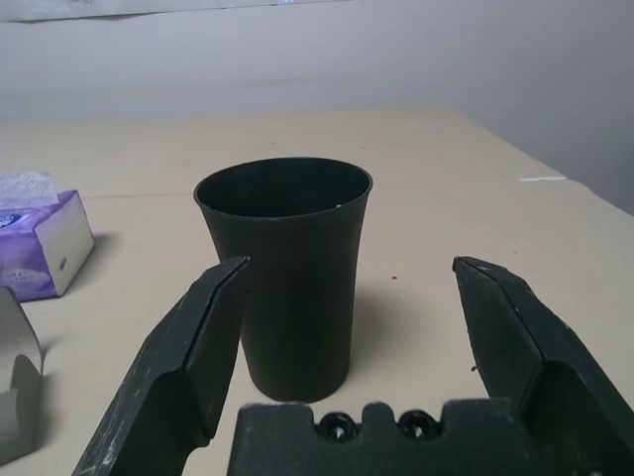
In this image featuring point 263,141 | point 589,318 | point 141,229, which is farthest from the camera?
point 263,141

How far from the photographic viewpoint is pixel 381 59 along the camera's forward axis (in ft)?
3.728

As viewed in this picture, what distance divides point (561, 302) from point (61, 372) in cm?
33.9

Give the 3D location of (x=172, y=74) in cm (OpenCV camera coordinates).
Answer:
(-41.3, -47.9, 114.6)

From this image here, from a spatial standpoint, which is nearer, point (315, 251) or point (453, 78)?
point (315, 251)

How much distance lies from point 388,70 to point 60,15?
0.933m

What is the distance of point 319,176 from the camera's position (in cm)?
21.9

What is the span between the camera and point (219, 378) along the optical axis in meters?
0.096

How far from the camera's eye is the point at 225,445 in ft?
0.631

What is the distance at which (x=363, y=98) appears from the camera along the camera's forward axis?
119.1 cm

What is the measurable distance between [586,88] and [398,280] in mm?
1313

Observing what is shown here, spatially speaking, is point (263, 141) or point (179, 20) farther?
point (179, 20)

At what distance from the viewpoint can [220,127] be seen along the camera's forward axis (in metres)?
0.902

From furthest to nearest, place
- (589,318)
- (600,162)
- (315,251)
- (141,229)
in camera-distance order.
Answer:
(600,162) → (141,229) → (589,318) → (315,251)

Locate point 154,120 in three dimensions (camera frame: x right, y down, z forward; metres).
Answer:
(-0.420, -0.309, 1.028)

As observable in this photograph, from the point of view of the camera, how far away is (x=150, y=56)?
112.3cm

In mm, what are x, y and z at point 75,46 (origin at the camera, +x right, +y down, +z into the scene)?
(-680, -548, 1109)

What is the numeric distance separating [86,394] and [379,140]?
0.624 m

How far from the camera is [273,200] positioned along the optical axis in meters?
0.223

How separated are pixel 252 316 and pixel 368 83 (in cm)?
112.0

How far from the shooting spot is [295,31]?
109.7 centimetres

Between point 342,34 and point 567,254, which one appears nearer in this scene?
point 567,254

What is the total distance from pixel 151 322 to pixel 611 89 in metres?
1.526
